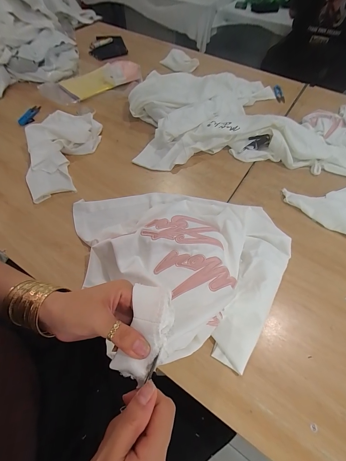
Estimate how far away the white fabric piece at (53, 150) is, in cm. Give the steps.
Edges: (59, 110), (59, 193)
Real span ≈ 22.9 cm
Span in the image = 193 - 110 = 83 px
Focal length ≈ 210 px
Depth = focal length × real span / span in the image = 210 × 22.9 / 83 = 57.9 cm
